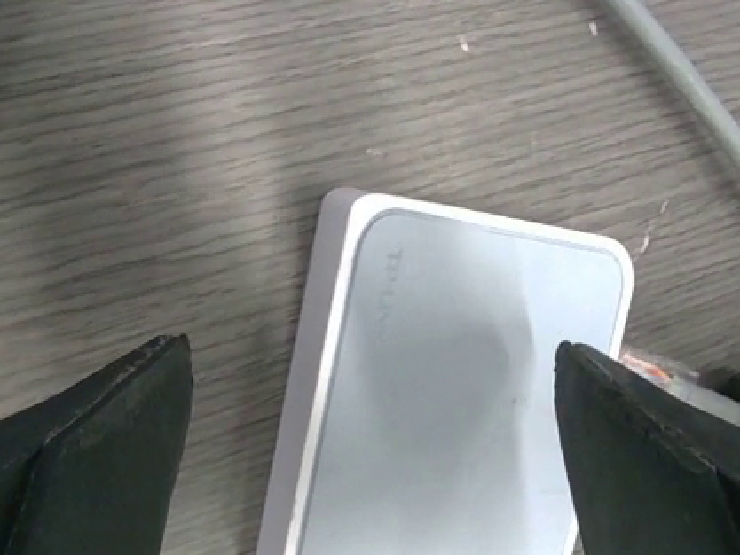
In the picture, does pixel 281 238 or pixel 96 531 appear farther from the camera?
pixel 281 238

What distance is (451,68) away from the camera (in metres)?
0.173

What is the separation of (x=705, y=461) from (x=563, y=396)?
0.057 m

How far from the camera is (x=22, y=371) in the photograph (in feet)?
0.509

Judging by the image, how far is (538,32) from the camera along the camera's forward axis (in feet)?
0.585

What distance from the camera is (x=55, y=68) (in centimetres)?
14.7

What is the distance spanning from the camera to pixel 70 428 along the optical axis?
0.320 ft

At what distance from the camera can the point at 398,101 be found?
17.0 centimetres

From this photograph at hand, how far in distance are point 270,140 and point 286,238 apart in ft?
0.070

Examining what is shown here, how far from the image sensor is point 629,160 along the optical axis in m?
0.192

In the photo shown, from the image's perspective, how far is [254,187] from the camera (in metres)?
0.163

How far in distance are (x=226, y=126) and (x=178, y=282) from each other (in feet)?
0.112

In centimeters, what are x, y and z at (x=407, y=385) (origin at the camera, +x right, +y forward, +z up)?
(0.8, 15.8, -2.2)

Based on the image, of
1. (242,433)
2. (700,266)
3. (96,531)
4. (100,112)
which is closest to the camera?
(96,531)

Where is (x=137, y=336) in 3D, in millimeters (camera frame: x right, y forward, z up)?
(-49, 161, -12)

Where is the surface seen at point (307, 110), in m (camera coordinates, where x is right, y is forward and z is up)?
(-0.013, 0.164, 0.036)

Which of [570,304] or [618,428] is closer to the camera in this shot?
[618,428]

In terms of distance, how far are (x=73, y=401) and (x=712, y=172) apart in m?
0.168

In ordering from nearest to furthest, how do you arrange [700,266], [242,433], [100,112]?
[100,112], [242,433], [700,266]

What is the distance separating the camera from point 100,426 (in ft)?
0.342

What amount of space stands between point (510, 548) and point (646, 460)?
0.084 meters

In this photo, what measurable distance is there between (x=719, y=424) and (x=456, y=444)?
2.86 inches
